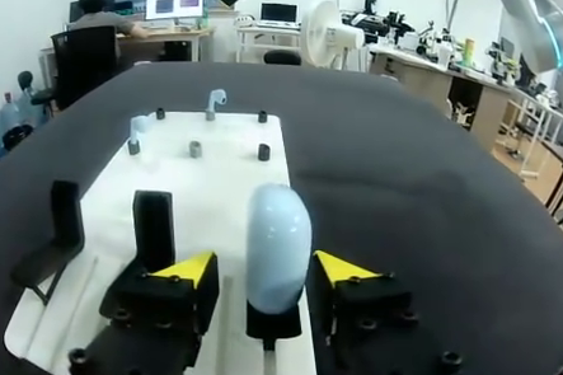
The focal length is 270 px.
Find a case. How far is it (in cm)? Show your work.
Position in the image: (277, 223)
Edge pixels: (245, 249), (310, 249)
Span in the image = 310 - 245 = 65 px
True span ≈ 2.2 cm
Depth = focal length * true span / span in the image = 270 * 2.2 / 65 = 9.1 cm
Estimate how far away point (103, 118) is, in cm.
30.7
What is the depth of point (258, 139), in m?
0.268
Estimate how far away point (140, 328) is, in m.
0.062
